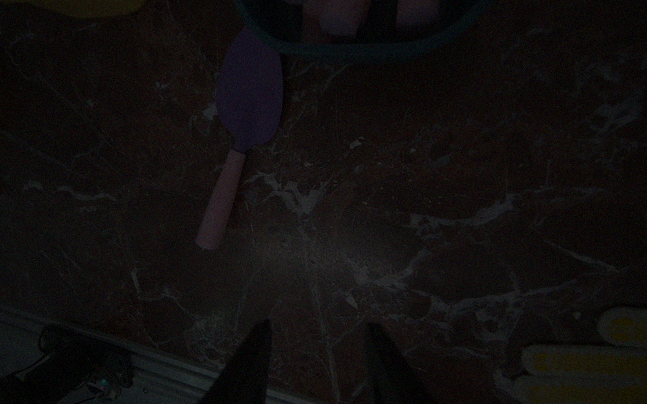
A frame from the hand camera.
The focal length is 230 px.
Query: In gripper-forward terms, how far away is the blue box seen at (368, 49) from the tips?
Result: Around 3.8 inches.
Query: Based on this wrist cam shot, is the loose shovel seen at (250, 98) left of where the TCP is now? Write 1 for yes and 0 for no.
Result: 1
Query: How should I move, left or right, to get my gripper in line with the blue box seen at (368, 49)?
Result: Right.
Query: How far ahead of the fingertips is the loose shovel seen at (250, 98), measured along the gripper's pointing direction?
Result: Around 7.1 inches.
